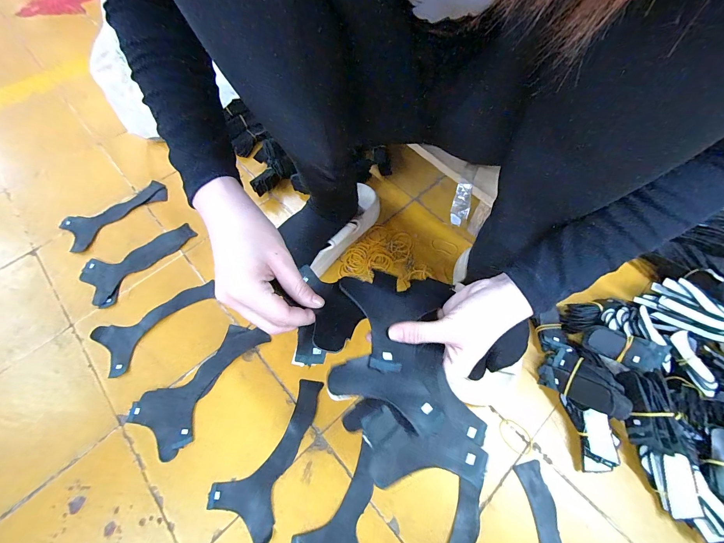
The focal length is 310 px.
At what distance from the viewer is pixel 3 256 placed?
22.42 inches

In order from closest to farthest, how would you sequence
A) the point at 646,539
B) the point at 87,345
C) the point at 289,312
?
1. the point at 289,312
2. the point at 646,539
3. the point at 87,345

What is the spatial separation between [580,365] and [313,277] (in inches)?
14.80

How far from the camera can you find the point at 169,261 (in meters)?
0.555

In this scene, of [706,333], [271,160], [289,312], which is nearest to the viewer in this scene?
[289,312]

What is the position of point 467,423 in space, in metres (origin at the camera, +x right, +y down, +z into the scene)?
(0.091, 0.131, 0.268)

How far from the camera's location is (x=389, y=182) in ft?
2.092

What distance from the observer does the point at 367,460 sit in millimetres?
409

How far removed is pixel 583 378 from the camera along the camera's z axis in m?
0.406

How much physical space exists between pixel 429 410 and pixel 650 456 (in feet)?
1.150

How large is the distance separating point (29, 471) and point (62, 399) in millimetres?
88

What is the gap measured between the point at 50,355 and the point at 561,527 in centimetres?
74.7

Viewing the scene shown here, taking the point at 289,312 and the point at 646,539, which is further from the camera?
the point at 646,539

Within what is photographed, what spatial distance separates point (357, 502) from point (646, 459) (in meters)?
0.368

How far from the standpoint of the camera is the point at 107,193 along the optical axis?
0.688 metres

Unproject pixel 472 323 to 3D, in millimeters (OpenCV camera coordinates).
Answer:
(98, 46, 277)

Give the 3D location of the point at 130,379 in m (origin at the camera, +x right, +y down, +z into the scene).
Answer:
(-0.342, 0.160, 0.459)

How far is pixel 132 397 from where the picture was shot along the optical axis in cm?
44.5

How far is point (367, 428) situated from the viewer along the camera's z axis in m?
0.263

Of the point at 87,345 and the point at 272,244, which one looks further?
the point at 87,345

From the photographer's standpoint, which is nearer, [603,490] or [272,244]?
[272,244]

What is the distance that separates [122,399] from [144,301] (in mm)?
151

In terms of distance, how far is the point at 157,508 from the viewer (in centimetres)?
38.7
